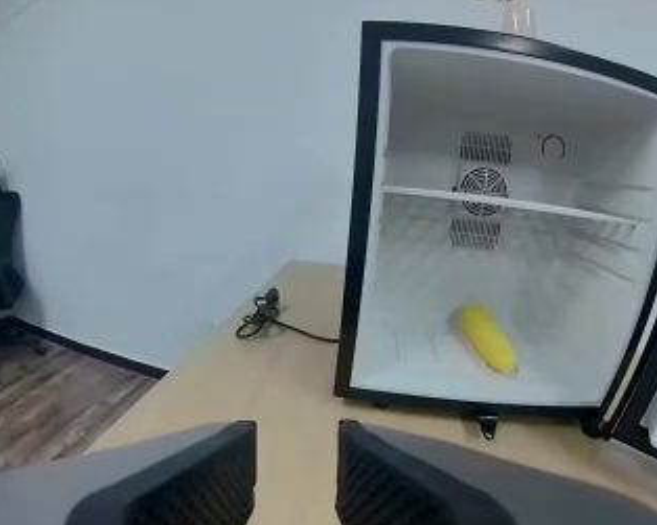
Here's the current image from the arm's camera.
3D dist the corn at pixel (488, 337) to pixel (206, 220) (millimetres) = 1077
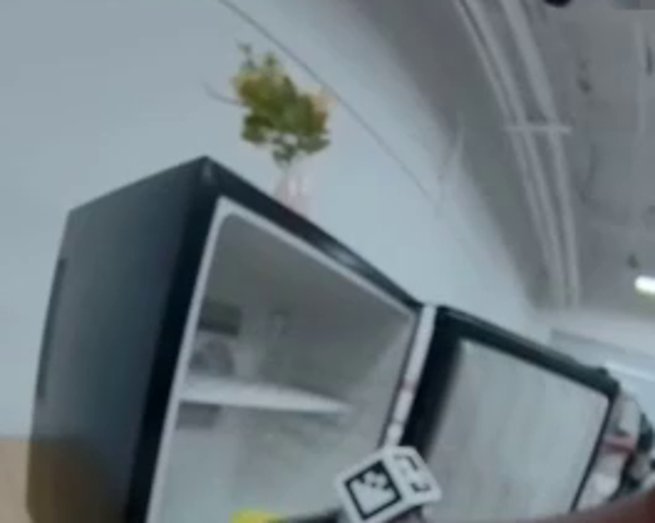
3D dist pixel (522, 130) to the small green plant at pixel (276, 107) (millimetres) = 2388
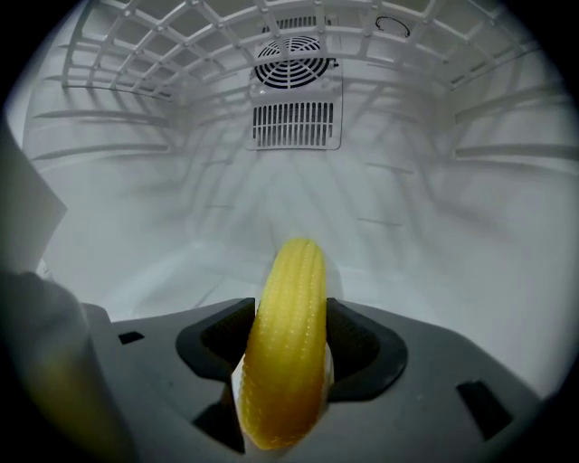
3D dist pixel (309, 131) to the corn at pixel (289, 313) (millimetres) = 160
